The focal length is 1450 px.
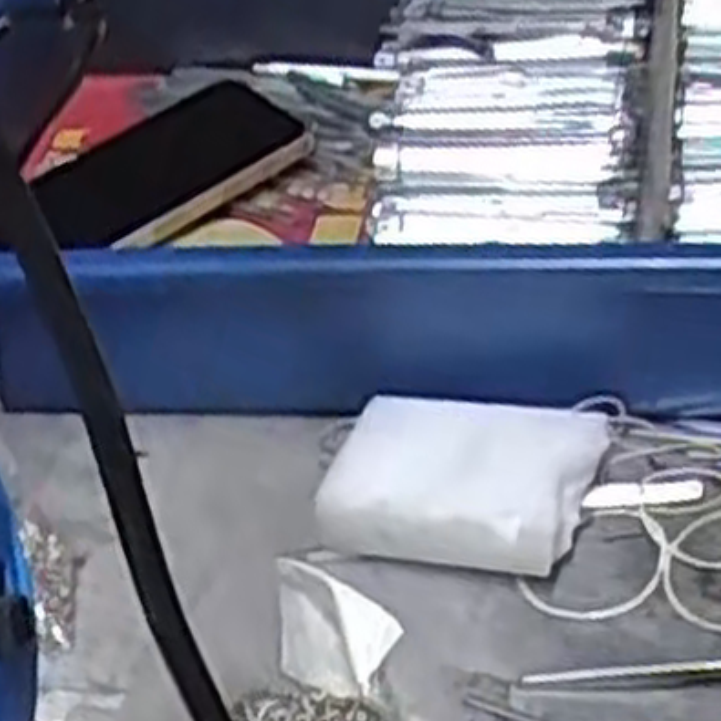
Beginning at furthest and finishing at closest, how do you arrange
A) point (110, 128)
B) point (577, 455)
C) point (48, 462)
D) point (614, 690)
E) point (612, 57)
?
point (110, 128) > point (612, 57) > point (48, 462) > point (577, 455) > point (614, 690)

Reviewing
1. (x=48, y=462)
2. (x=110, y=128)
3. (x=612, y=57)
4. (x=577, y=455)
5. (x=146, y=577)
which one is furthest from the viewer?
(x=110, y=128)

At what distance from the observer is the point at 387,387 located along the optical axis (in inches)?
20.10

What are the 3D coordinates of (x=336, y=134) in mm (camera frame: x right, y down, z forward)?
(-10, -101, 650)

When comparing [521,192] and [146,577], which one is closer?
[146,577]

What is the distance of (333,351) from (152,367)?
6.5 cm

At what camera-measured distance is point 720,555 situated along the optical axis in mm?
444

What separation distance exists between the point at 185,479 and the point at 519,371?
121mm

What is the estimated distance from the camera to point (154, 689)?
421 mm

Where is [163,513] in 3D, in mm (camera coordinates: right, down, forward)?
(-66, 52, 486)

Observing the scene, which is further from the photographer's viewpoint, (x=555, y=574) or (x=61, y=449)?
(x=61, y=449)

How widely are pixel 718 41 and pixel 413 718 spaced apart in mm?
341

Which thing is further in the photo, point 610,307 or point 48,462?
point 48,462

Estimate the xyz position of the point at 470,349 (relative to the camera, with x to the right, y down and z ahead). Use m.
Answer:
(0.037, -0.004, 0.493)

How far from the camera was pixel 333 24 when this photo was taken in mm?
700

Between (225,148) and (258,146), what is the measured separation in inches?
0.71

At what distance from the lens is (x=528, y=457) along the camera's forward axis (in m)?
0.457

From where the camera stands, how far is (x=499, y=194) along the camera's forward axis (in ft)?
1.778

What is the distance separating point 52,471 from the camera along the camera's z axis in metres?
0.520

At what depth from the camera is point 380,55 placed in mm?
653

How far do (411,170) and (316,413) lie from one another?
100 mm

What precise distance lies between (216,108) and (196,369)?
18.2 cm

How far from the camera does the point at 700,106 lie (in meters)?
0.543
